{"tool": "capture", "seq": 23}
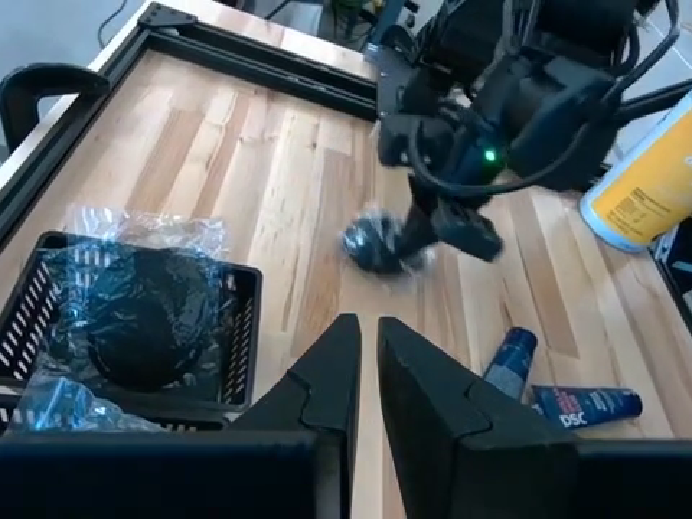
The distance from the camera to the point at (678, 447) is 0.035 meters.
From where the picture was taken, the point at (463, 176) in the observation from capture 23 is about 0.386 meters away.
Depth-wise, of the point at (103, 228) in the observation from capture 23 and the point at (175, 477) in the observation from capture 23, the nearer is the point at (175, 477) in the observation from capture 23.
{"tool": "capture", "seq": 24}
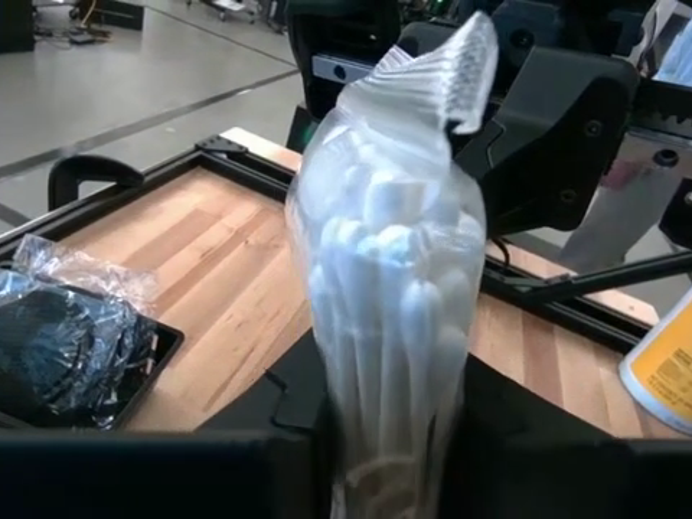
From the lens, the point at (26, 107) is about 2.572 meters away.
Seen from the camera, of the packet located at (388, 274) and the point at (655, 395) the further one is the point at (655, 395).
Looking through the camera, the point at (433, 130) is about 0.083 meters away.
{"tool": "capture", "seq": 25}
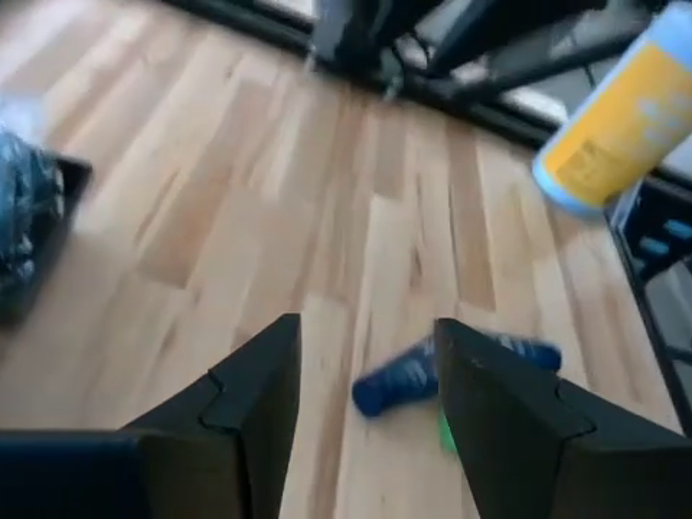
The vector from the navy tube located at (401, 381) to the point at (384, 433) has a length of 0.038 meters.
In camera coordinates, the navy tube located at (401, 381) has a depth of 0.336 meters.
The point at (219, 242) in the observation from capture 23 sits 0.332 meters from the camera.
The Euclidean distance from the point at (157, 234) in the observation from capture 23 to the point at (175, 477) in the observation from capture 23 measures 0.307 meters.
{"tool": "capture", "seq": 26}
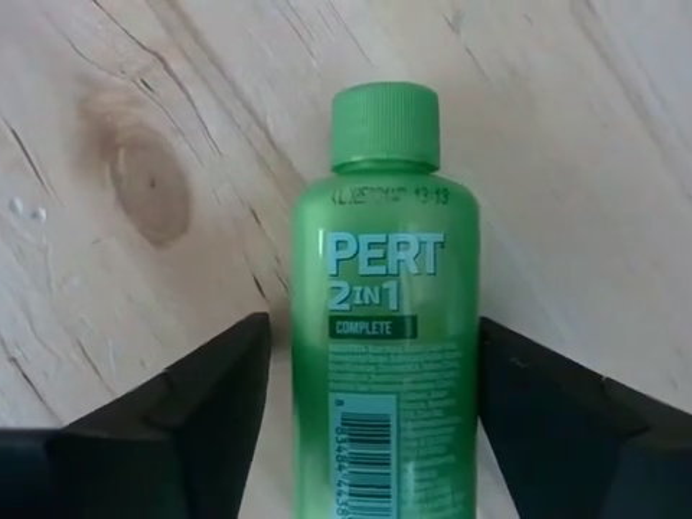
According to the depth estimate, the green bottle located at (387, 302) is 0.087 meters from the camera.
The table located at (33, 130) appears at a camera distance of 0.106 meters.
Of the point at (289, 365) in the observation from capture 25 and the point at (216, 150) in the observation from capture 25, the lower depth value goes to the point at (289, 365) in the observation from capture 25.
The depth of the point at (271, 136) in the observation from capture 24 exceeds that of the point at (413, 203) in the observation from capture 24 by 3.188 meters.
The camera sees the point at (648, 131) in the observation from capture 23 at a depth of 0.605 meters.
